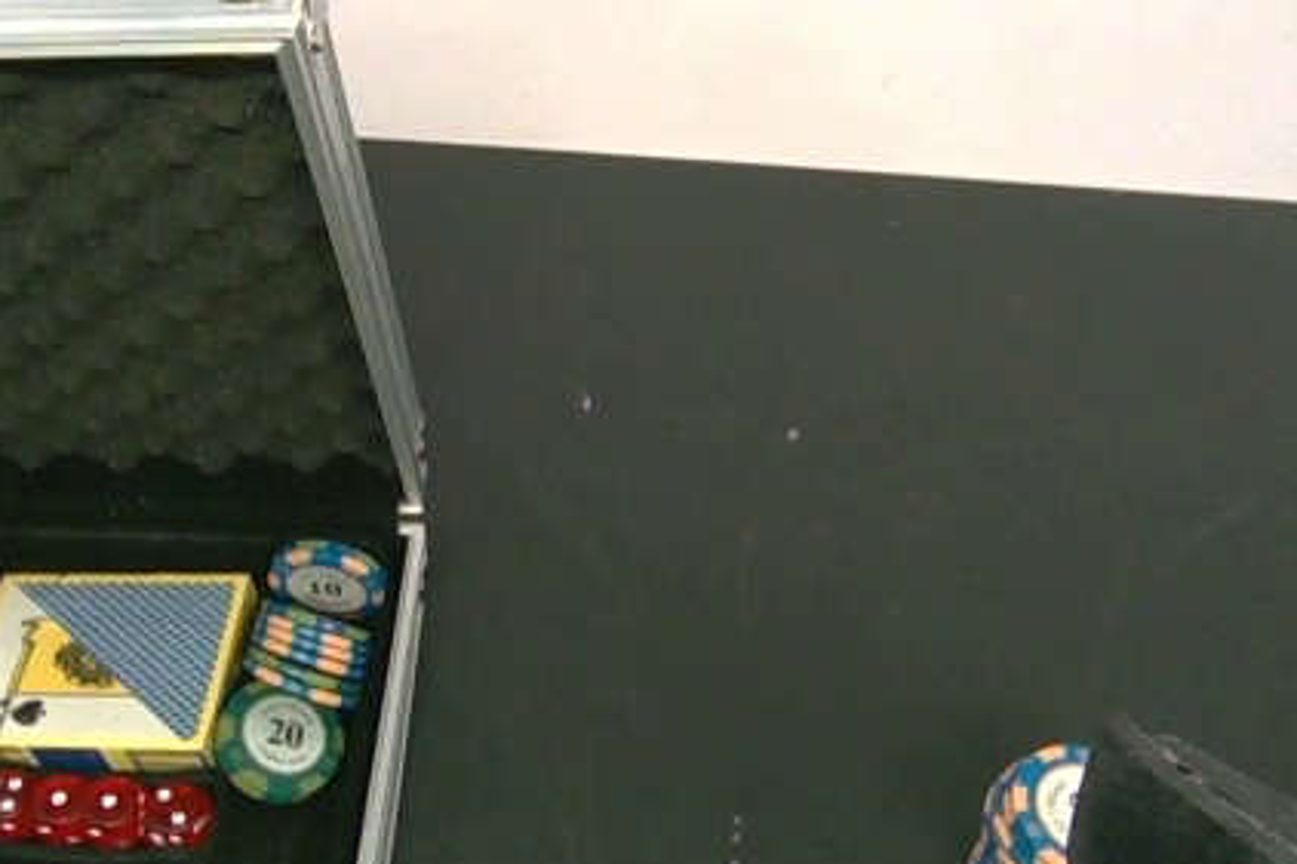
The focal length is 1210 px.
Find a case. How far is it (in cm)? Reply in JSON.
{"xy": [26, 232], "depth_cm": 33.0}
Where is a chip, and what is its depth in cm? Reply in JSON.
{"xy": [278, 745], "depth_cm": 37.2}
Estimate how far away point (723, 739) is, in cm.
39.5
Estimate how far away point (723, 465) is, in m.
0.48
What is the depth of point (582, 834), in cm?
37.4
